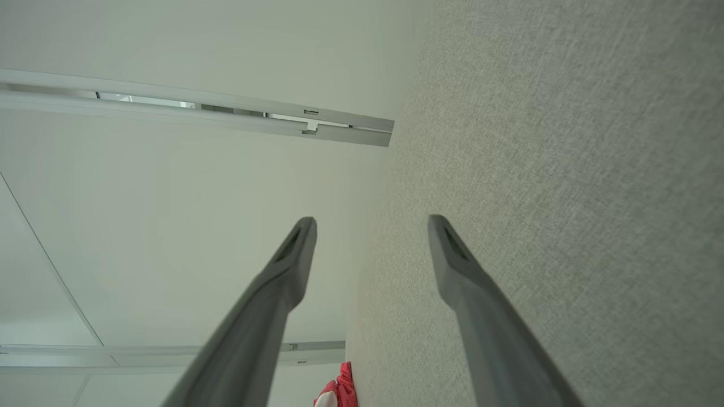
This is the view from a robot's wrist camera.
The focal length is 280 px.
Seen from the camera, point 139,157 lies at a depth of 688 mm.
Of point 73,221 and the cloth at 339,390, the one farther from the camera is point 73,221.
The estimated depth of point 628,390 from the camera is 106 mm.
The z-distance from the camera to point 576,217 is 130 mm.
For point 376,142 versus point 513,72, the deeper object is point 376,142.
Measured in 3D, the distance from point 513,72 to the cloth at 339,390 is 577 mm.
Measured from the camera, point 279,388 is 1045 mm away.
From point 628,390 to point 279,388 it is 1206 mm.
